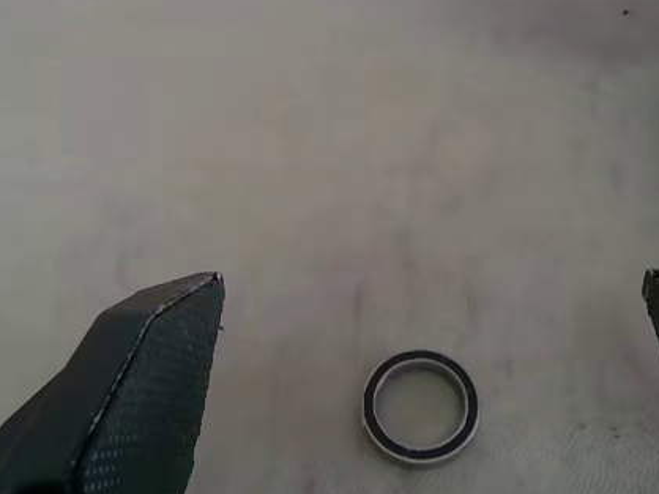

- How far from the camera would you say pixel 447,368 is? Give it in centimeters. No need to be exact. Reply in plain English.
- Relative to the camera, pixel 447,368 sits at a depth of 10 centimetres.
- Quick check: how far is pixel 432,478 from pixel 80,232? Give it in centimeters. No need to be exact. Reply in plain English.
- The actual distance between pixel 432,478 and pixel 80,232 is close to 9 centimetres.
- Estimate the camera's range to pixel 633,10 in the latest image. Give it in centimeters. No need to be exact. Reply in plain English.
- Looking through the camera, pixel 633,10 in the latest image is about 15 centimetres away.
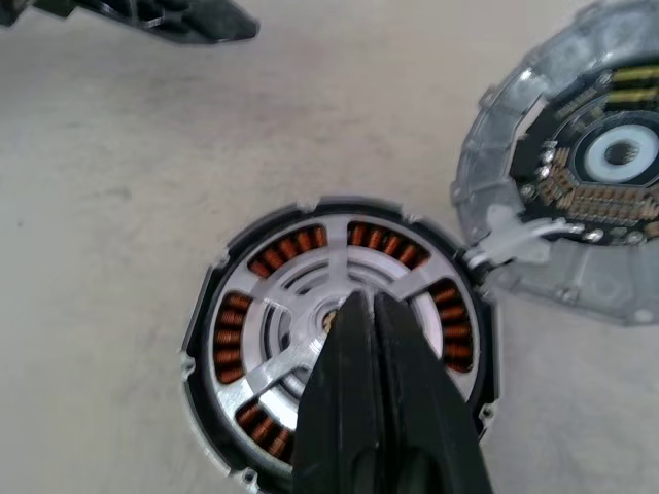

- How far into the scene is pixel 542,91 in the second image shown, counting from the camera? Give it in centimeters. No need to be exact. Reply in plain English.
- Measured from the camera, pixel 542,91 in the second image shown is 12 centimetres away.
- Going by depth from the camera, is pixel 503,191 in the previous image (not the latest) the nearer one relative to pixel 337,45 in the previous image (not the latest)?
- Yes.
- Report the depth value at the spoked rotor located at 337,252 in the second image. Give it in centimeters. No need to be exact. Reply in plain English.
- The distance from the camera to the spoked rotor located at 337,252 in the second image comes out to 13 centimetres.
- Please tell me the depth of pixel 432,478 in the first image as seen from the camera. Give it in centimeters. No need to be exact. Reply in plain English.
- From the lens, pixel 432,478 in the first image is about 10 centimetres away.
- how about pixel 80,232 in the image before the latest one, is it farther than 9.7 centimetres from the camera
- Yes.
